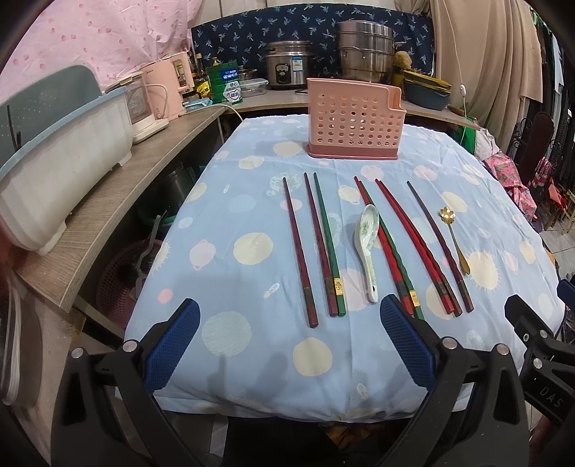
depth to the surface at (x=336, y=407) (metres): 0.135
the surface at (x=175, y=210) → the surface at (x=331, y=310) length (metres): 0.597
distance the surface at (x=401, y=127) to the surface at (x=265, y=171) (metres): 0.274
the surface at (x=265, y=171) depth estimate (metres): 0.365
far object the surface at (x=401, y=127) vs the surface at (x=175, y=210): surface at (x=175, y=210)
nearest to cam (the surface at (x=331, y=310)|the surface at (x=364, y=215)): surface at (x=331, y=310)
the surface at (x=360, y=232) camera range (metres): 0.241
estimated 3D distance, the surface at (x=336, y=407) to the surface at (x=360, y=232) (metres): 0.182
